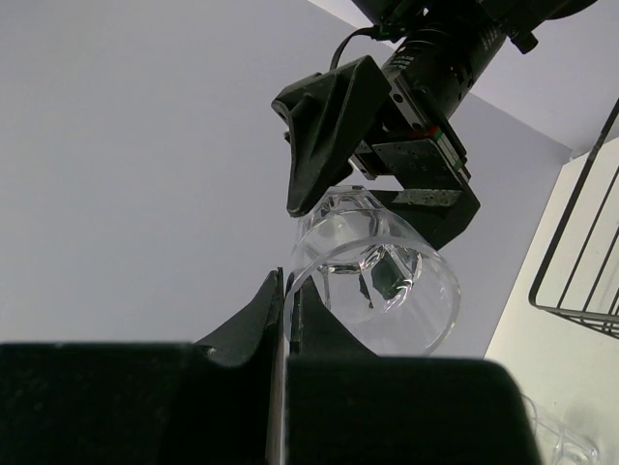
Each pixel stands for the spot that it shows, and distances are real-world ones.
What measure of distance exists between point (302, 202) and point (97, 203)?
0.619 metres

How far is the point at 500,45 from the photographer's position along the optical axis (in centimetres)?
25.3

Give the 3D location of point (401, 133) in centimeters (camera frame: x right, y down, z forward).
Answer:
(5.5, -6.0, 22.2)

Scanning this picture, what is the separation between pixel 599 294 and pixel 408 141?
1.654 feet

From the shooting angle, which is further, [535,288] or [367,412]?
[535,288]

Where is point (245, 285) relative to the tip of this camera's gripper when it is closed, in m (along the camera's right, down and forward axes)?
(-0.107, 0.072, 0.529)

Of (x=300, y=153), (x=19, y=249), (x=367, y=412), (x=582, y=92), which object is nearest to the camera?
(x=367, y=412)

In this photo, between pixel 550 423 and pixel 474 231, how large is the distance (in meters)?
0.372

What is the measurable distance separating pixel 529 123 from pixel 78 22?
0.938 meters

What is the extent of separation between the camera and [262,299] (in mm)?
110

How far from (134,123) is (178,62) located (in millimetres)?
148

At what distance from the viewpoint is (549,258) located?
0.524 metres

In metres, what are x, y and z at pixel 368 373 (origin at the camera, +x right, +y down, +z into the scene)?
(0.005, 0.012, 0.032)

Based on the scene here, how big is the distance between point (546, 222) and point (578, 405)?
405 mm

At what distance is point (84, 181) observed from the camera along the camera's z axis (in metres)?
0.665

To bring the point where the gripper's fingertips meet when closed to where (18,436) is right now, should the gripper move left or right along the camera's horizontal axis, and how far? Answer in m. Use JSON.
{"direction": "left", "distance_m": 0.017}

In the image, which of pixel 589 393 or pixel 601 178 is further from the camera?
pixel 601 178

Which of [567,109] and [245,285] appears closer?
[245,285]

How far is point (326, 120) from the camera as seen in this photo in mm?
194

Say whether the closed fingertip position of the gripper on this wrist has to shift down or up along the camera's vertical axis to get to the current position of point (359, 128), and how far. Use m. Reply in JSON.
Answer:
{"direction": "up", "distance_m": 0.068}

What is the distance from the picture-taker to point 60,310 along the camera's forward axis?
24.71 inches

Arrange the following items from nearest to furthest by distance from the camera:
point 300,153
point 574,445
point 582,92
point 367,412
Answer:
point 367,412 < point 300,153 < point 574,445 < point 582,92

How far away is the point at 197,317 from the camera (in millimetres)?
658

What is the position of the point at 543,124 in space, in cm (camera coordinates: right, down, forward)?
(50.3, -23.7, 80.3)

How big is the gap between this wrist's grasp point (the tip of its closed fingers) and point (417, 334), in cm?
5.4

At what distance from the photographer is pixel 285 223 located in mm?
703

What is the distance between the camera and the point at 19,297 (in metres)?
0.621
